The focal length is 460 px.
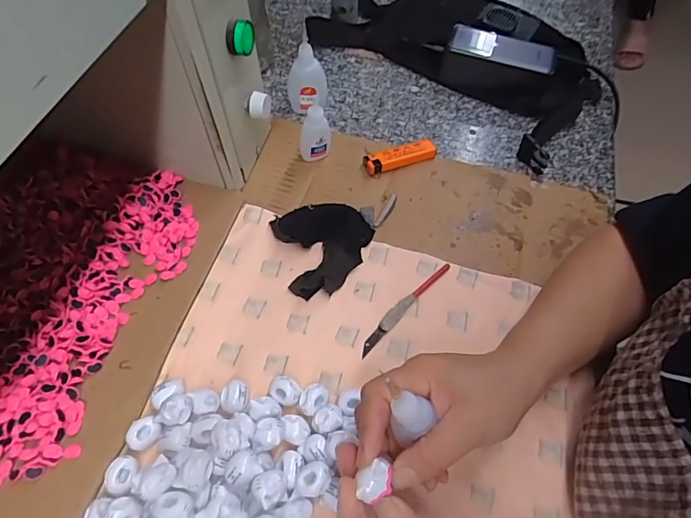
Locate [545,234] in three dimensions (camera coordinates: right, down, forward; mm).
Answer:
(197, -24, 454)

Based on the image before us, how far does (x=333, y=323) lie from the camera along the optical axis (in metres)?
0.40

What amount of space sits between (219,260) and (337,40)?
1.142 feet

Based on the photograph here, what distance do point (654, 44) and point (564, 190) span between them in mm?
1331

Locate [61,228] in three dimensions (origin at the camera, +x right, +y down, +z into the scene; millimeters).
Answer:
(-256, -28, 414)

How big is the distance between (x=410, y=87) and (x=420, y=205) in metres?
0.19

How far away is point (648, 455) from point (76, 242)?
0.46m

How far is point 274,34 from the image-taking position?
0.62 meters

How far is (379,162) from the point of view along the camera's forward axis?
1.592ft

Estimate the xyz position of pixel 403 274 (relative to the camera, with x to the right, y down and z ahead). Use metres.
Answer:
(0.054, 0.014, 0.427)

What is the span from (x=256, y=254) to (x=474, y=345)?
0.706 feet

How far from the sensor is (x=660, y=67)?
4.827 ft

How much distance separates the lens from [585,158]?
51.0 cm

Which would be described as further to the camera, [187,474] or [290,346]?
[290,346]

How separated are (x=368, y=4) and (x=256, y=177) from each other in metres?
0.34

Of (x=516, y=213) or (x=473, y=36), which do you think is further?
(x=473, y=36)

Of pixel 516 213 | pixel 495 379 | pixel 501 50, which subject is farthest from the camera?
pixel 501 50

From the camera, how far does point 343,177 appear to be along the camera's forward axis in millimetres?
488

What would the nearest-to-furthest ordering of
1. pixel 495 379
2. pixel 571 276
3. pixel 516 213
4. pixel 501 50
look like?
pixel 495 379
pixel 571 276
pixel 516 213
pixel 501 50

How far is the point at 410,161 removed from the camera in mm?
493

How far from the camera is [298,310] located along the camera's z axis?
410 mm

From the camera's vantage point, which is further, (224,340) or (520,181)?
(520,181)

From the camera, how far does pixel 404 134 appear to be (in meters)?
0.53
